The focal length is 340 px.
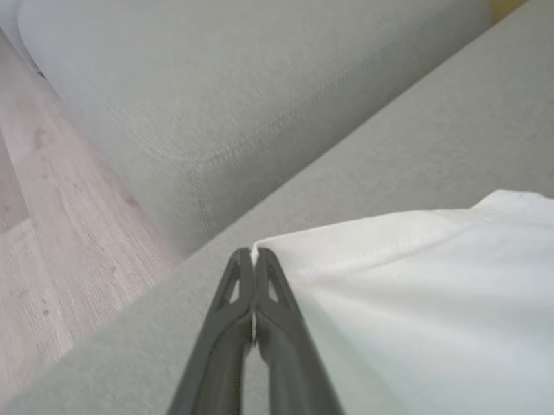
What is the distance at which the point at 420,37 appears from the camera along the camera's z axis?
0.437 meters

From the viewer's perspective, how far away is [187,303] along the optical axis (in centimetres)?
20.6

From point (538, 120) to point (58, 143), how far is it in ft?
3.961

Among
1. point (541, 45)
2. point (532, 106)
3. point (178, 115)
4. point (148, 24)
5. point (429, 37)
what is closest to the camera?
point (532, 106)

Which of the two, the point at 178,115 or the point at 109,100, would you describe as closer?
the point at 178,115

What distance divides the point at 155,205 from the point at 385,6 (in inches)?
14.90

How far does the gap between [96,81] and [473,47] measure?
1.574 feet

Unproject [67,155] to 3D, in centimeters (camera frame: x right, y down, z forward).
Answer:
(-64.2, -16.0, 99.1)

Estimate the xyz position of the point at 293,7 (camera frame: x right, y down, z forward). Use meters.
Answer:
(0.021, -0.262, 0.458)

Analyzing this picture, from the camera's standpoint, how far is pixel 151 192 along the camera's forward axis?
1.297 feet

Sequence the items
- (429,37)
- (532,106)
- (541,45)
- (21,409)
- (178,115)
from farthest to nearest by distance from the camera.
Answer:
(429,37)
(178,115)
(541,45)
(532,106)
(21,409)

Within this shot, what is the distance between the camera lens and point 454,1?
18.29 inches

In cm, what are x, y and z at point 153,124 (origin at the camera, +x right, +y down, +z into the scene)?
(-14.3, -9.6, 38.6)

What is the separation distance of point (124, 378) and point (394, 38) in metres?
0.446

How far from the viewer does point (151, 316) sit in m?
0.208

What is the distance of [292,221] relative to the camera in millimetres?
232

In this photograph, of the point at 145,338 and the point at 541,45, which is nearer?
the point at 145,338

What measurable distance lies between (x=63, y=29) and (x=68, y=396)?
0.715 m

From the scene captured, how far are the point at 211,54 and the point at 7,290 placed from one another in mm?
703

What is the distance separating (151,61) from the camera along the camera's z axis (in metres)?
0.450

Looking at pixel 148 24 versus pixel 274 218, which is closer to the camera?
pixel 274 218

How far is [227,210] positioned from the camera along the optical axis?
363 millimetres

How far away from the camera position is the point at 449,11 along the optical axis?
1.504 feet
